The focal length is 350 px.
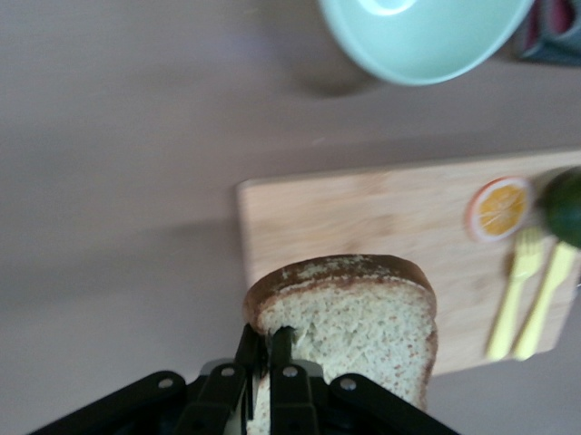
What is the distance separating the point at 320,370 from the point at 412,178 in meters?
0.182

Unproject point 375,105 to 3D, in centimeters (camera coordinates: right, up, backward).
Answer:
(5.9, 8.2, -25.2)

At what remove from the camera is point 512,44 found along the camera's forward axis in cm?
25.3

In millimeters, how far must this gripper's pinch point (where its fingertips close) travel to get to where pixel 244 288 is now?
135

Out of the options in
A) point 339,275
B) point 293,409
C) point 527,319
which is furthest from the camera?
point 527,319

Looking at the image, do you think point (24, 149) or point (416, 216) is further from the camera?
point (416, 216)

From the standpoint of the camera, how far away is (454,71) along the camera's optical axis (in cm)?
19.6

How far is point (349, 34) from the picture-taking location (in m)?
0.184

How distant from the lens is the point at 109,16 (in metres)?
0.202

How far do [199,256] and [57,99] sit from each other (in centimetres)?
14.0

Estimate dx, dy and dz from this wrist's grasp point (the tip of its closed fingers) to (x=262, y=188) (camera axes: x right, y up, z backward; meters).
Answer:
(-0.010, 0.082, -0.084)

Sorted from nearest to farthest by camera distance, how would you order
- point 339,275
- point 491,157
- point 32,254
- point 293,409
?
point 293,409 → point 339,275 → point 32,254 → point 491,157

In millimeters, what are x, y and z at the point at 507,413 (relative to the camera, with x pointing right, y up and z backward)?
(278, -252, -449)

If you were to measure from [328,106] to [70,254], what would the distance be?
215 millimetres

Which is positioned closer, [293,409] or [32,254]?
[293,409]

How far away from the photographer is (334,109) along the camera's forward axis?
0.248m

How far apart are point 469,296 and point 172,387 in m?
0.307

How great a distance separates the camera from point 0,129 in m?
0.215

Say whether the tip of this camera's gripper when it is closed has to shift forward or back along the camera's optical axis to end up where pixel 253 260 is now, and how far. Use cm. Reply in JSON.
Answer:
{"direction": "forward", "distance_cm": 10.8}

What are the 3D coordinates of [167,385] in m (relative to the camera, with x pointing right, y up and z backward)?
(-0.039, -0.052, -0.108)

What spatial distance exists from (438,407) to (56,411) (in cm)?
40.3

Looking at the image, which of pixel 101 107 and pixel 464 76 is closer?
pixel 101 107

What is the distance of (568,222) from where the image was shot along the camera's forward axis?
0.864 feet

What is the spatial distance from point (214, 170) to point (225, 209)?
31 mm

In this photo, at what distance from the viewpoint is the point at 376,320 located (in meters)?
0.157

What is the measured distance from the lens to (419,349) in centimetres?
16.8

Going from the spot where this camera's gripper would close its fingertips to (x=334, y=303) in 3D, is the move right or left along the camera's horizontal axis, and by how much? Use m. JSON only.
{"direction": "right", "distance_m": 0.029}
